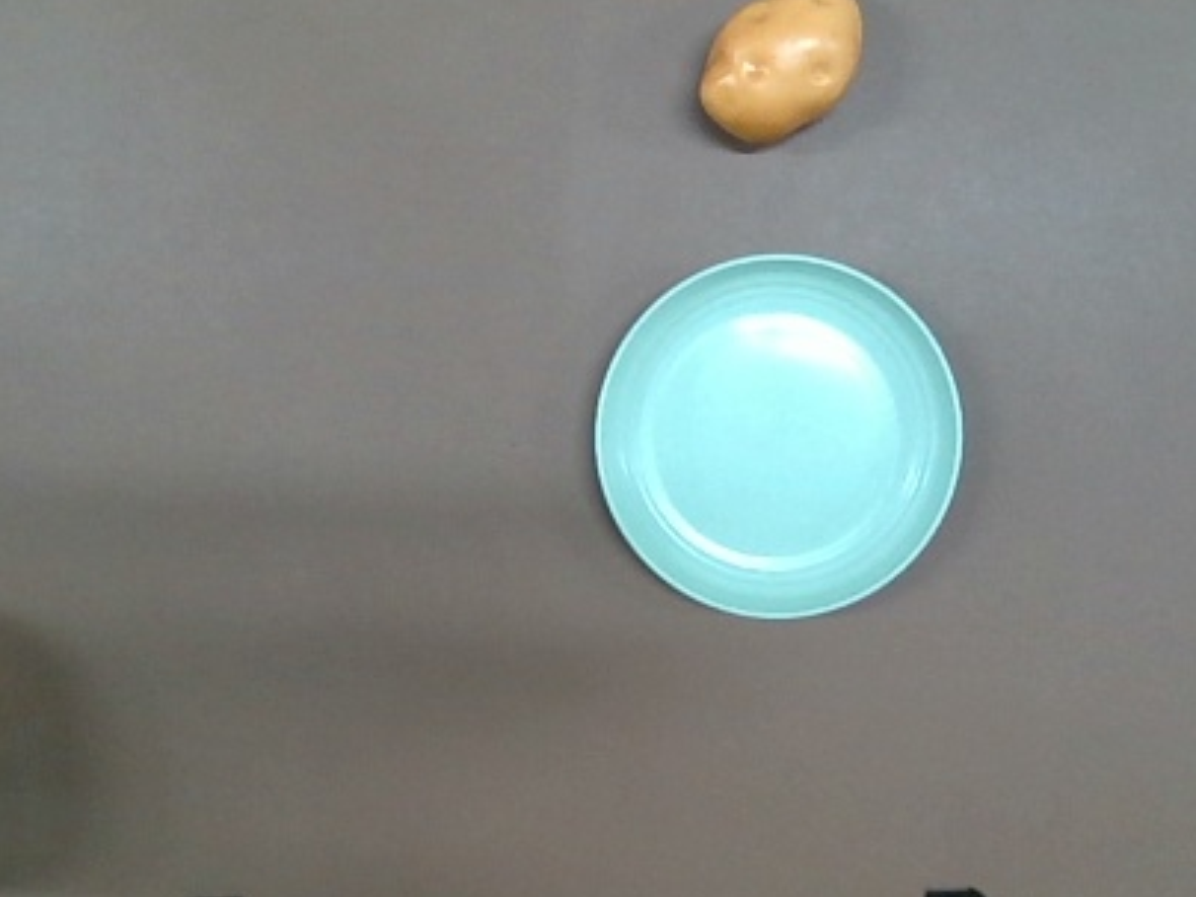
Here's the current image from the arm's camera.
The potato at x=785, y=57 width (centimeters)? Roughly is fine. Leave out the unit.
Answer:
9
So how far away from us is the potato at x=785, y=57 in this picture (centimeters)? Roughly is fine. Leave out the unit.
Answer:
57
